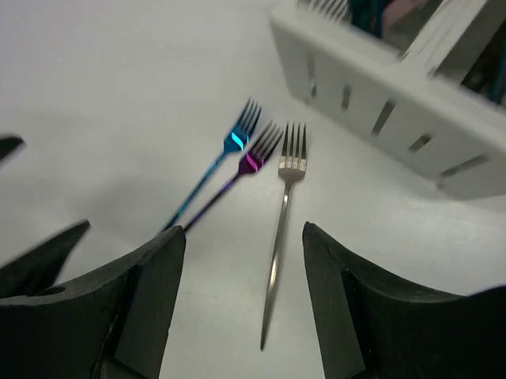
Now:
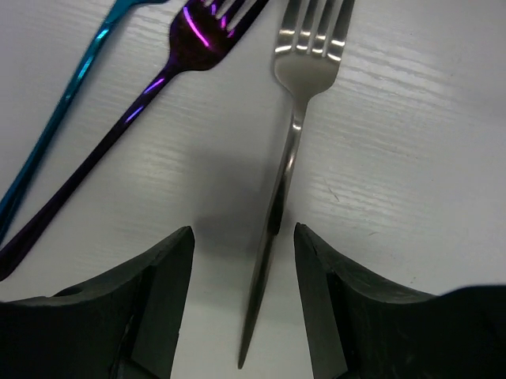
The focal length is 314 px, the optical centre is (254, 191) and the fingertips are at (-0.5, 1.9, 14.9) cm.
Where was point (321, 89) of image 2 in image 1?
[297, 180]
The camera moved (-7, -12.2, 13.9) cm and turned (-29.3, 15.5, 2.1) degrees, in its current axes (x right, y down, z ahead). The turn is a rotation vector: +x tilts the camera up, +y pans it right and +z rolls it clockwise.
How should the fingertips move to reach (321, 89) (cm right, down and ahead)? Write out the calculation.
Same point in image 1: (297, 180)
Lens distortion: small
With the camera's turn undone = (297, 180) rotated by (29.3, -15.5, -2.1) degrees = (206, -1)
Disparity in x = 206 − 321 = -115 px
Pixels from centre = 206 − 254 = -48 px
Depth = (focal length × move right − pixels from centre × move ahead) / disparity = (314 × (-7) − (-48) × 13.9) / (-115) = (-2198 − (-667.2)) / (-115) = -1530.8 / (-115) = 13.3 cm
Right of the camera = (x − centre x) × depth / focal length = (321 − 254) × 13.3 / 314 = 2.8 cm
Down from the camera = (y − centre y) × depth / focal length = (89 − 191) × 13.3 / 314 = -4.3 cm
From the fingertips = (right, down, depth) − fingertips = (2.8, -4.3, 13.3) − (-0.5, 1.9, 14.9) = (3.3, -6.2, -1.6) cm
Between the fingers? no
